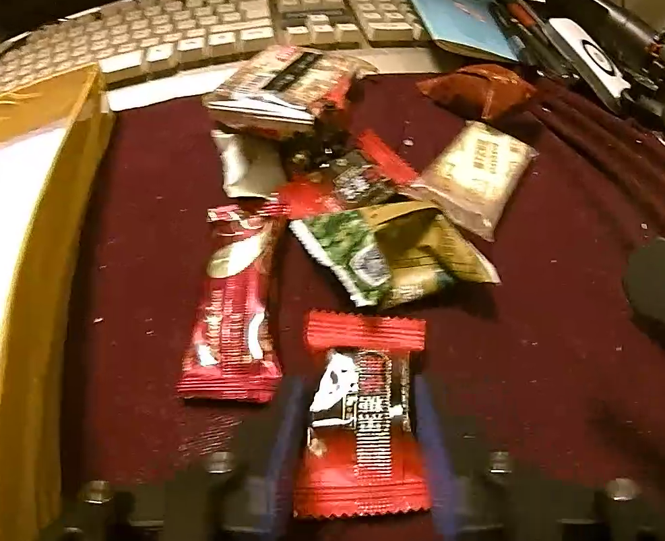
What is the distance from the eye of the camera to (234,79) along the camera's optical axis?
226 millimetres

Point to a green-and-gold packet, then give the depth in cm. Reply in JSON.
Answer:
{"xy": [399, 258], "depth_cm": 14.5}

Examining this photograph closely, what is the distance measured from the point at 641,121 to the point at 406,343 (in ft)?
0.853

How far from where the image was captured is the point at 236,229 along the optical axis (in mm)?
164

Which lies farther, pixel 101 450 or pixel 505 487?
pixel 101 450

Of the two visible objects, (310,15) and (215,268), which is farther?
(310,15)

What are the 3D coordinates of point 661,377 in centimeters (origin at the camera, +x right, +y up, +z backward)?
(13.4, -4.4, -12.7)

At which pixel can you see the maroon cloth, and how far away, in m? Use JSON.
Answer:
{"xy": [547, 372], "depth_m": 0.133}

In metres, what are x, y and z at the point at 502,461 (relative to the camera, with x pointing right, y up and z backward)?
(0.034, -0.038, -0.072)

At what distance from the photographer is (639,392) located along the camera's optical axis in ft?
0.407

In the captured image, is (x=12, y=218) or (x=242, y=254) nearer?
(x=242, y=254)

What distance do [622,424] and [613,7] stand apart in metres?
0.349

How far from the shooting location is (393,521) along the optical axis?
104mm

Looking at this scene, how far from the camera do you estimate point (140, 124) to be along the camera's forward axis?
23.5 centimetres

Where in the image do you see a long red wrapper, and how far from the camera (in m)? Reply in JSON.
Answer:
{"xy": [234, 319], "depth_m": 0.139}

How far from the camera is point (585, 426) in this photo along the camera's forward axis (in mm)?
119

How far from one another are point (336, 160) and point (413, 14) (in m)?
0.213

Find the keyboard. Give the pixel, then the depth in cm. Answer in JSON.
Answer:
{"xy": [217, 29], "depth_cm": 27.3}

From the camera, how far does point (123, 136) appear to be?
22.8 cm

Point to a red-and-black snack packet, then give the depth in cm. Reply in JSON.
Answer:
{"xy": [360, 419], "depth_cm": 10.8}

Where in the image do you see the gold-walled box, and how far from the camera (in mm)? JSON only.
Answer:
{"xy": [55, 251], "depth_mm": 137}

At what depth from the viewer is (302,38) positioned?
0.898ft

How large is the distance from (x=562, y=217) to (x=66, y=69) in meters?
0.361
